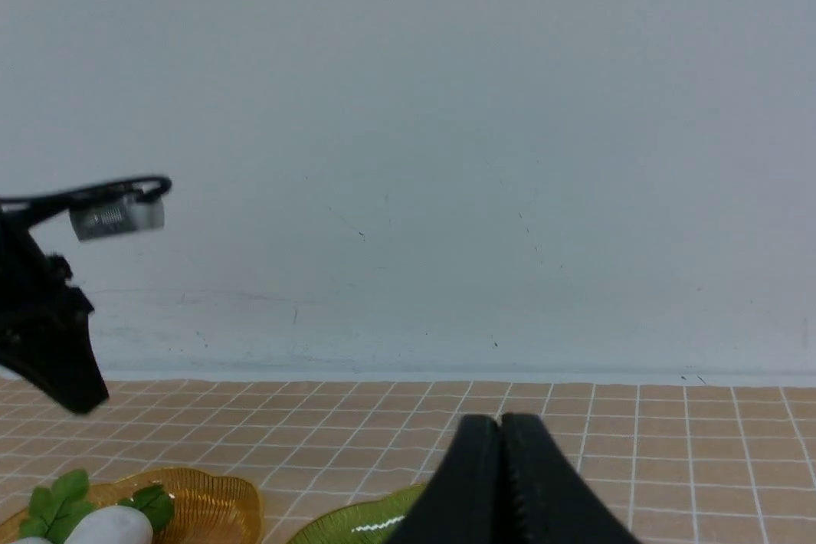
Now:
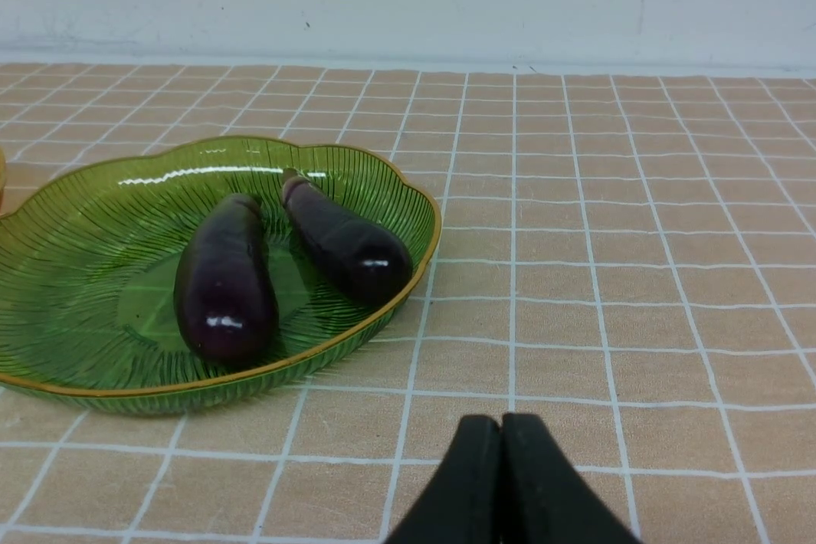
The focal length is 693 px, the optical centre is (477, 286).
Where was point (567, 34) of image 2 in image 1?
[732, 346]
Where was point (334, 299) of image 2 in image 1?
out of view
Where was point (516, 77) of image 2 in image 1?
[686, 390]
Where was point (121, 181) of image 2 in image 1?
[353, 529]
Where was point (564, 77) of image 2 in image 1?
[734, 390]
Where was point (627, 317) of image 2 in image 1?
out of view
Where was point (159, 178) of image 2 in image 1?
[383, 524]
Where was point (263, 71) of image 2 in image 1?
[458, 387]
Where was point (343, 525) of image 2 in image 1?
out of view
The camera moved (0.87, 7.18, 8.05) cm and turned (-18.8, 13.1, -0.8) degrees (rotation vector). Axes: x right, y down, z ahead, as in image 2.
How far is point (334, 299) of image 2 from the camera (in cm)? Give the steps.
Match in image 1: out of view, so can't triangulate
Depth ≈ 38.7 cm
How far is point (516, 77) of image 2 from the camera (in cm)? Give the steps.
Match in image 1: (686, 390)
Lens distortion: small
Without the rotation = (686, 390) rotated by (18.8, -13.1, 0.8) degrees = (521, 162)
Shift in y = 162 - 77 = 85 px
Pixels from centre = 162 - 286 = -124 px
Depth = (focal length × move down - pixels from centre × move ahead) / shift = (693 × 7.18 - (-124) × 8.05) / 85 = (4975.74 - (-998.2)) / 85 = 5973.94 / 85 = 70.3 cm
